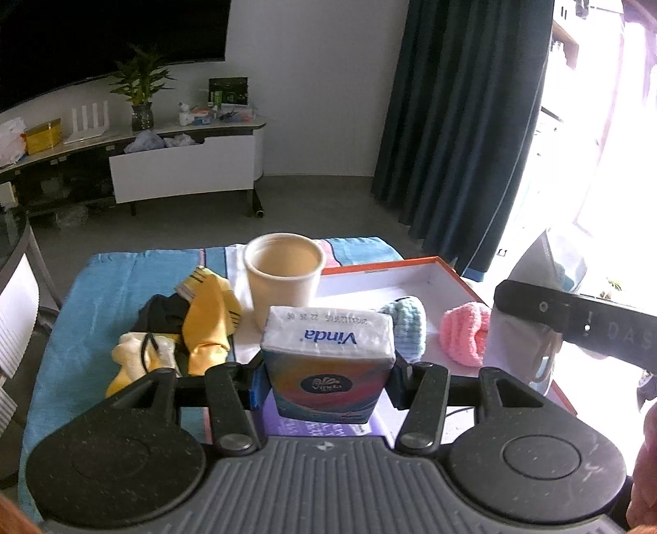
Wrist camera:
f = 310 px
Input: Quick one: depth of the spot at pixel x=377, y=41 in cm? Tell me briefly.
Output: 110.2 centimetres or so.
Input: How far from the camera would you say the spot at pixel x=82, y=215 is in cm? Tell me briefly.
Output: The spot at pixel x=82, y=215 sits about 101.6 centimetres away.
Input: The spot at pixel x=393, y=241 is further than the spot at pixel x=524, y=123 by how much in cm? Tell me briefly.
Output: Depth difference is 56.2 centimetres.
Input: Work out whether the spot at pixel x=306, y=108 or the spot at pixel x=360, y=196 is the more distant one. Tell me briefly.
Output: The spot at pixel x=360, y=196.
Input: How far is the spot at pixel x=360, y=65 from where the picture was taken in cm? Tell me briefly.
Output: Approximately 117.3 centimetres.
Input: What's the distance between the spot at pixel x=360, y=65 and the spot at pixel x=360, y=196 in cm? Tell me briefly.
Output: 66.8 centimetres
Input: Calculate the distance from the spot at pixel x=377, y=41 to the spot at pixel x=306, y=108. (in cm) Tell me briefly.
Output: That's roughly 49.3 centimetres.
